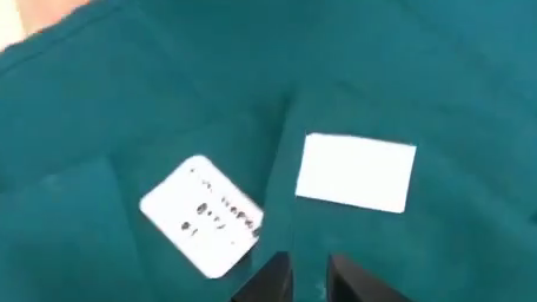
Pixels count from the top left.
Along where the gripper points, the separation between its tips and the small white tag near [201, 211] is 0.063 meters.
The side offset from the fingertips to the cloth near [180, 72] works out to 0.057 meters to the left.
The forward offset of the cloth near [180, 72] from the gripper's fingertips along the tool axis is 0.107 meters.
In the wrist camera image, pointing straight at the cloth near [180, 72] requires the gripper to move up.
Relative to the jaws, the side-to-side position of the small white tag near [201, 211] is 0.042 meters to the left.
